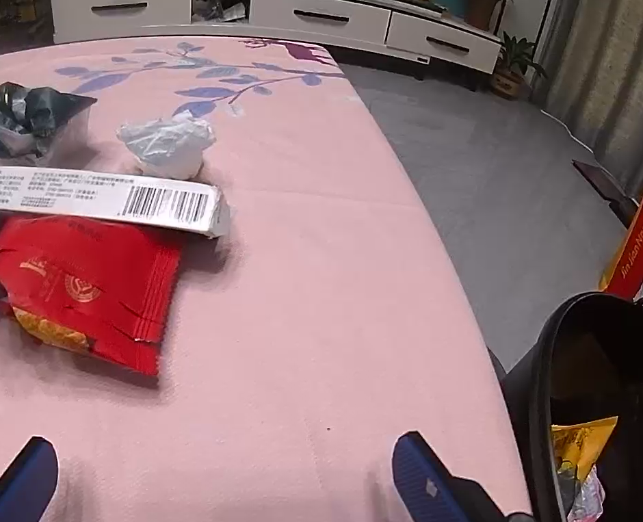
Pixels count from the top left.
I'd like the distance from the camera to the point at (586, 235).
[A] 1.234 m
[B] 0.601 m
A
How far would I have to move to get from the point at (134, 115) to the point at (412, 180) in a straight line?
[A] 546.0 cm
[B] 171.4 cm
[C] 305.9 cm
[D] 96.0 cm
D
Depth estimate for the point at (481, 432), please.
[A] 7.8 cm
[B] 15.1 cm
B
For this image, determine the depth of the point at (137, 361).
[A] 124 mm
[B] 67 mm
A
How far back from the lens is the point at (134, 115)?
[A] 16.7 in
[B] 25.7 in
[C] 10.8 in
C
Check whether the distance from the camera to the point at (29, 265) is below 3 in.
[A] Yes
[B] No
B
